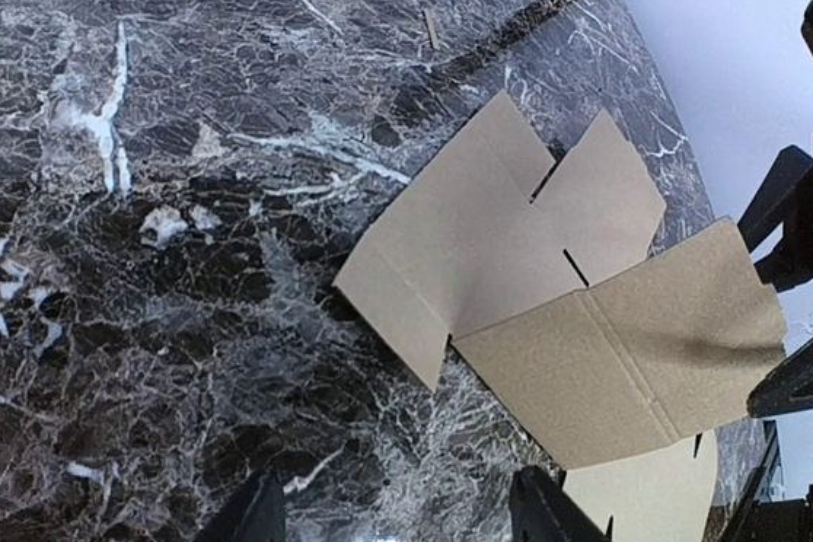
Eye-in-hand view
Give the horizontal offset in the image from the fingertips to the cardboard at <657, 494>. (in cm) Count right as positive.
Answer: 18.2
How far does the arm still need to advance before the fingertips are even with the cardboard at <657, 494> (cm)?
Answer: 11.9
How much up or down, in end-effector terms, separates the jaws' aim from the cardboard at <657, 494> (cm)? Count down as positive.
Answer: 19.5
